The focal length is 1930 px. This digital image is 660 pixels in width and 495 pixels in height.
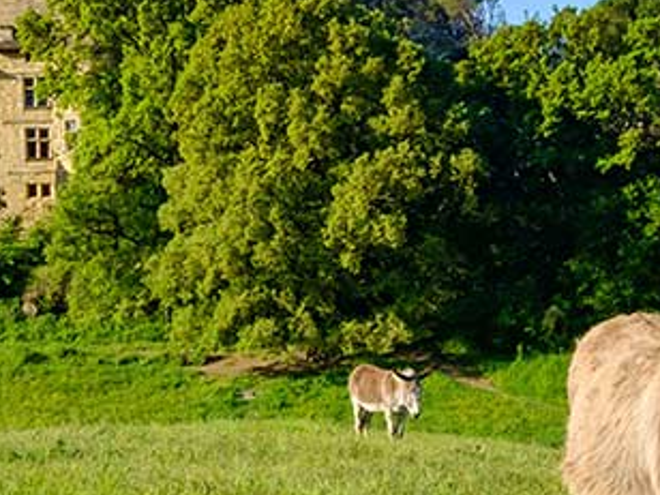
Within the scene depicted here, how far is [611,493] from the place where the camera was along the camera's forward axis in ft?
40.2

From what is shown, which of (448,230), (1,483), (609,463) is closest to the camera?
(609,463)

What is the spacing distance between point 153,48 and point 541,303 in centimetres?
1757

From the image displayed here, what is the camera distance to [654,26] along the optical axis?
74946mm

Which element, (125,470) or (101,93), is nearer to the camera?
(125,470)

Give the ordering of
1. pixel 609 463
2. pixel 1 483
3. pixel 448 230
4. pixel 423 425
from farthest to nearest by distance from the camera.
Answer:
pixel 448 230, pixel 423 425, pixel 1 483, pixel 609 463

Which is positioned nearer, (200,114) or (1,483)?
(1,483)

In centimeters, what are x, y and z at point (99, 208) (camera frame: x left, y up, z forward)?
(815, 136, 6987)

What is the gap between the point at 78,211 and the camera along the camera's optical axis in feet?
228

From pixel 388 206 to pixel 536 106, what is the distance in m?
10.9

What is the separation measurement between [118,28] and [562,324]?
21.1 meters

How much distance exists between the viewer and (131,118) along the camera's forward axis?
70936 mm

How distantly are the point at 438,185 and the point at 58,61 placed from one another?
18.7 meters

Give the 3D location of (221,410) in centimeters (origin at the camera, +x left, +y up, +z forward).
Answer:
(336, -512, 6108)

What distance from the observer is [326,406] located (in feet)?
201

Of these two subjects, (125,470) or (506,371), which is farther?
(506,371)

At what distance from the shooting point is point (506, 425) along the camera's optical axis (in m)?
58.3

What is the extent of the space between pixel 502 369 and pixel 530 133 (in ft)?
36.3

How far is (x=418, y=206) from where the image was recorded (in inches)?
2620

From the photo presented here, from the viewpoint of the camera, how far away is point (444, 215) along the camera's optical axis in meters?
67.6

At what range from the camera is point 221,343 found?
6381 centimetres

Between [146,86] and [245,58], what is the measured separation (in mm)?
5921

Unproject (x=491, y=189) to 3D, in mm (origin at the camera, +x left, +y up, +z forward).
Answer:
(-6009, 2144, 71390)
